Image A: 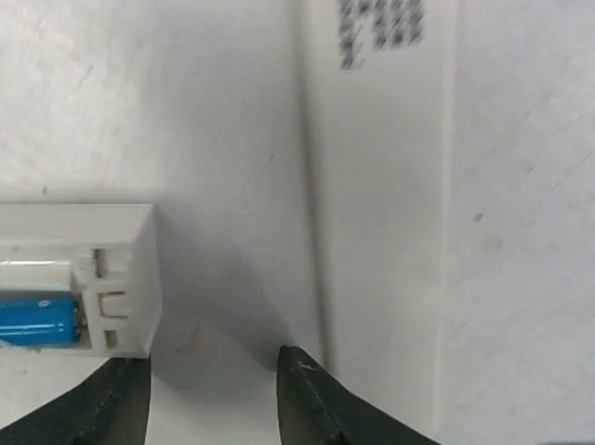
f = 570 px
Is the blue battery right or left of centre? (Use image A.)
left

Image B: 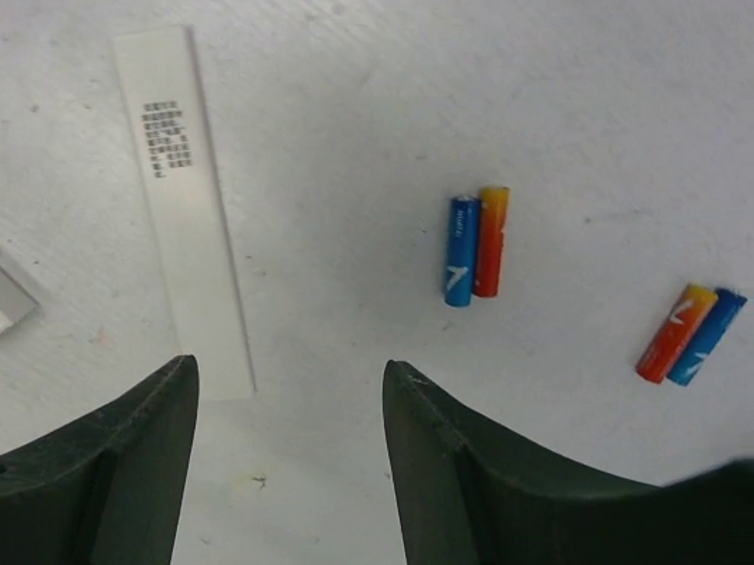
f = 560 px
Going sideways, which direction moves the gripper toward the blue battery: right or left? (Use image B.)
right

